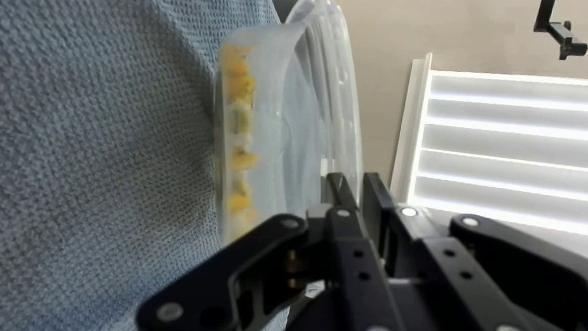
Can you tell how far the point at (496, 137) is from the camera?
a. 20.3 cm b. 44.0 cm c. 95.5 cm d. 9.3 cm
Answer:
c
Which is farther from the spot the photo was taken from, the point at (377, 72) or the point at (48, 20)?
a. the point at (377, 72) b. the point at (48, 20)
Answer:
a
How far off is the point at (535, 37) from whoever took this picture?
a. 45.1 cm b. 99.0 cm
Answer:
b
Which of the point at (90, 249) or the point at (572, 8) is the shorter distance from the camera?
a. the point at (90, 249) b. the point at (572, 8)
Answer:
a
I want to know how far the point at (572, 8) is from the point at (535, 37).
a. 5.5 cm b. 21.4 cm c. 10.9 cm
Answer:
c
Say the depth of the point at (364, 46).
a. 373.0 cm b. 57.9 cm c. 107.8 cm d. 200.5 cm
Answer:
c
